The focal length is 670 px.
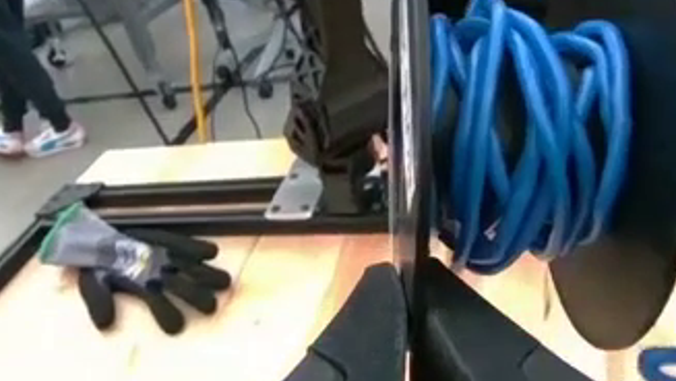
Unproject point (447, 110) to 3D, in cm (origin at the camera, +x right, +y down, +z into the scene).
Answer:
(1.8, -1.3, 10.7)

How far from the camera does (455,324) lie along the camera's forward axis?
0.266ft

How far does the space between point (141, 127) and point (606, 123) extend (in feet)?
9.20

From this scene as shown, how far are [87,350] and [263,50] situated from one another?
2.51 meters

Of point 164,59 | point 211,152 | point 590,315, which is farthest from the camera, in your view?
point 164,59

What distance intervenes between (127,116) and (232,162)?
2.26 m

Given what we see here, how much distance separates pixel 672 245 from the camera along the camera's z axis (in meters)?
0.09

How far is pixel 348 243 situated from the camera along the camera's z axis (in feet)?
2.07

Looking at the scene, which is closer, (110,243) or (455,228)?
(455,228)

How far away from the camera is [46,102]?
2754mm

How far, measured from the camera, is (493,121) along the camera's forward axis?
4.05 inches

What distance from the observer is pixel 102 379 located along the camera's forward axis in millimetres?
555

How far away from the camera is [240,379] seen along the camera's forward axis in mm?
521

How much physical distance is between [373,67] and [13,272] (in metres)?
0.45

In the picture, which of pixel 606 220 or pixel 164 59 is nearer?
pixel 606 220

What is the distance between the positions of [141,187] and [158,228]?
0.294ft

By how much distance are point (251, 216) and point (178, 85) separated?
2.37m

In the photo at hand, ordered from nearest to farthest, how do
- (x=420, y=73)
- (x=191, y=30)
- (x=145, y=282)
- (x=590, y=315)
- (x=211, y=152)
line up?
(x=420, y=73) < (x=590, y=315) < (x=145, y=282) < (x=211, y=152) < (x=191, y=30)

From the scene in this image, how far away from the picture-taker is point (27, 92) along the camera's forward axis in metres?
2.72

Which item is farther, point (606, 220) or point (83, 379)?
point (83, 379)

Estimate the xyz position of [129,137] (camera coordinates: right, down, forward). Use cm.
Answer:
(-84.5, -21.4, 271.1)

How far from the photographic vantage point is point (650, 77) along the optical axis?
98 millimetres

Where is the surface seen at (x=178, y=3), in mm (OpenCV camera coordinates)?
(-777, -913, 3255)
